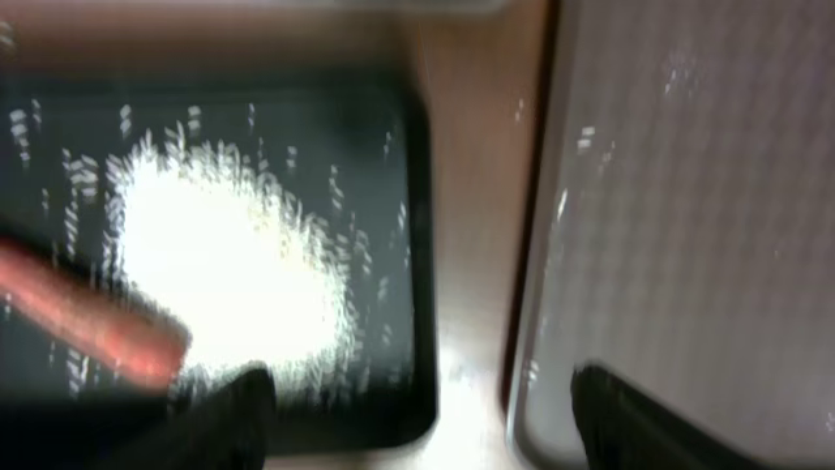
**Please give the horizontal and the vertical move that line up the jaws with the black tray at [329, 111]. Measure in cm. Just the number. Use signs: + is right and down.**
[-4.5, -3.5]

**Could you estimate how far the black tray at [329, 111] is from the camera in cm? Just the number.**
21.1

